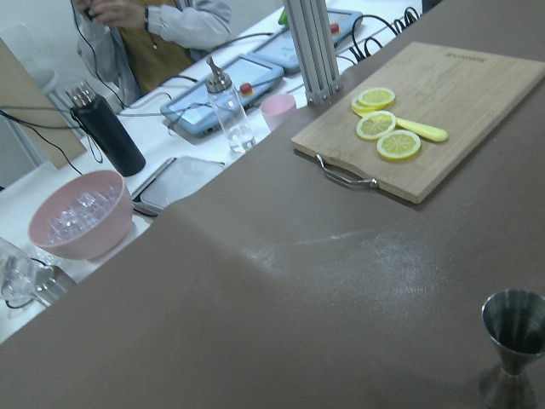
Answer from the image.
The distance between the lens and point (454, 37) is 64.1cm.
The distance between the lens and point (485, 233) is 41.9cm.
The distance between the lens and point (401, 60) is 62.0cm.
The distance between the lens and point (531, 150) is 47.4cm.
The distance between the lens and point (289, 327) is 40.5cm.
The distance between the lens and point (520, 279) is 37.9cm.
Measured point to point, point (531, 150) and point (245, 383) are 42.2cm apart.
Point (245, 383) has a depth from the camera of 38.0cm.
